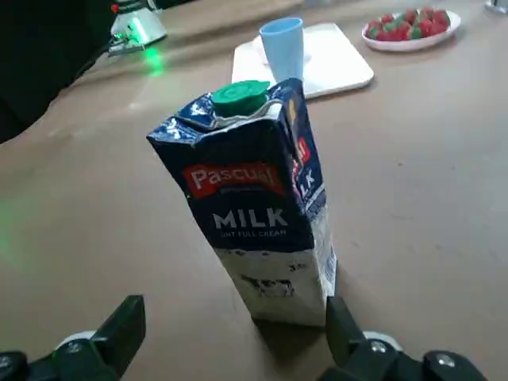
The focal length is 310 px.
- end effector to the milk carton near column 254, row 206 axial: 2.2 centimetres
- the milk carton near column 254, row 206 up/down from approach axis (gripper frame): up 4.4 centimetres
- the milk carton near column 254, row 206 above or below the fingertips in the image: above
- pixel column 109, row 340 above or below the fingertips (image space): below
